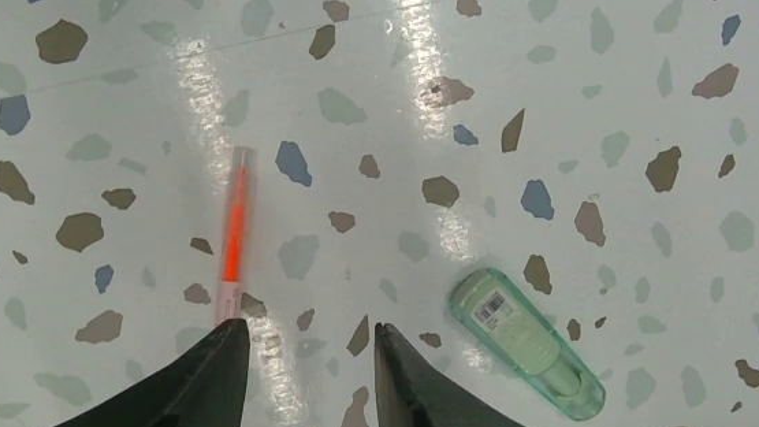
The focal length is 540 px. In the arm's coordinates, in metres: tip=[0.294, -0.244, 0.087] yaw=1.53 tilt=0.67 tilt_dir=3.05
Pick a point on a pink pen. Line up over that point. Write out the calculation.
Pink pen: pixel (241, 197)
Spot straight below the gripper: (310, 271)
Error right in the image ≈ -0.027 m
Error up in the image ≈ 0.031 m
Image right, in the arm's axes = (cos(yaw), sin(yaw)) = (cos(1.53), sin(1.53)) = (0.041, 0.999)
Image up, in the arm's axes = (-sin(yaw), cos(yaw)) = (-0.999, 0.041)
Move = error right × image right + error up × image up = -0.027 × (0.041, 0.999) + 0.031 × (-0.999, 0.041) = (-0.032, -0.026) m
New position = tip + move = (0.294, -0.244) + (-0.032, -0.026) = (0.262, -0.270) m
Distance to move = √((-0.032)² + (-0.026)²) = 0.041 m
Lined up to begin with (within 0.02 m)? 0.041 ≥ 0.02, so no
